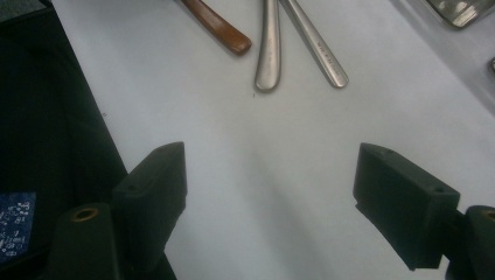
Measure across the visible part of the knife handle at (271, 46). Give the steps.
True size ≈ 1.4 cm
Edge pixels: (261, 45), (280, 47)
Size in pixels = √((280 − 261)² + (47 − 45)²) = 19 px
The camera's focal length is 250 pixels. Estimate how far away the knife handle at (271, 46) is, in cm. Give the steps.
Distance from the camera = focal length × true size / size in pixels = 250 × 1.4 / 19 = 18.4 cm
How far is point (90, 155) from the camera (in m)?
0.209
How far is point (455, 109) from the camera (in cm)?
18.2
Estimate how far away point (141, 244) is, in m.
0.064
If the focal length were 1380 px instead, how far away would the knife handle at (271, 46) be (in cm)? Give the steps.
Distance from the camera = focal length × true size / size in pixels = 1380 × 1.4 / 19 = 101.7 cm
